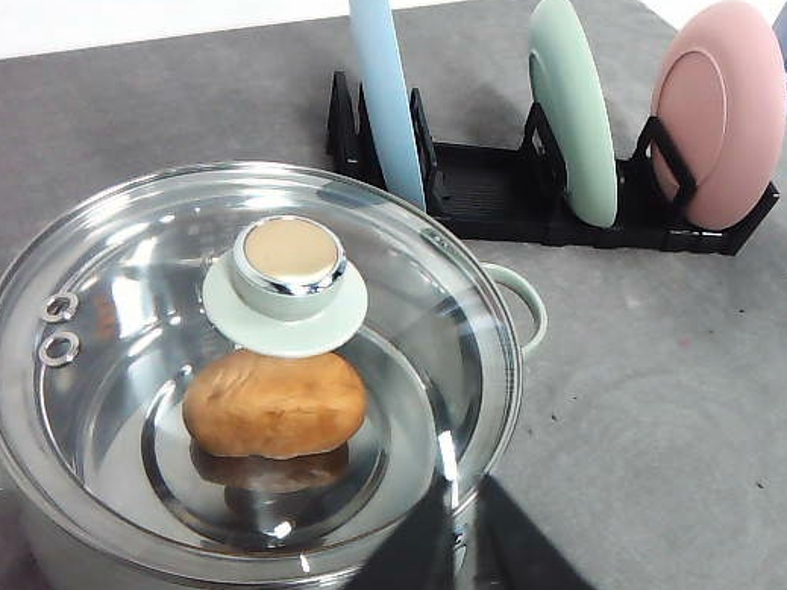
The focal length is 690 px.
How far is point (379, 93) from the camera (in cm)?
45.5
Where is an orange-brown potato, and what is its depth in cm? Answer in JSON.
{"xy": [273, 404], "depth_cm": 35.4}
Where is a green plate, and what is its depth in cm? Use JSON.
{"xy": [573, 105], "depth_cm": 54.1}
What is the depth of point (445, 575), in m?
0.092
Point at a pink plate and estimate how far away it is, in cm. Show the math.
Position in the image: (721, 111)
Edges: (718, 2), (718, 229)
Span in the image = 229 - 2 = 227 px
Physical span ≈ 19.4 cm
Depth = focal length × physical span / span in the image = 690 × 19.4 / 227 = 59.0 cm
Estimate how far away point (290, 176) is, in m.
0.403
